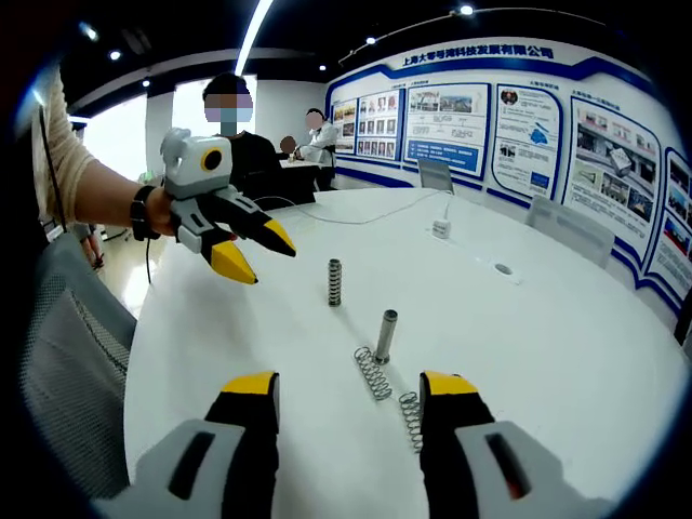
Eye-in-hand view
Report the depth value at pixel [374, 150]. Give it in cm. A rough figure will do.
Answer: Around 307 centimeters
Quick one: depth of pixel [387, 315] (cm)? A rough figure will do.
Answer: Around 17 centimeters
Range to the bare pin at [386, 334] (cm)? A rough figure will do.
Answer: Around 18 centimeters
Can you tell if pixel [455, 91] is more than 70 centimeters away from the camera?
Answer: Yes
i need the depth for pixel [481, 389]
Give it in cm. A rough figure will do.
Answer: Around 16 centimeters
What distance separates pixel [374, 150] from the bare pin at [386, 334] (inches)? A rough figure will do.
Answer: Around 135 inches
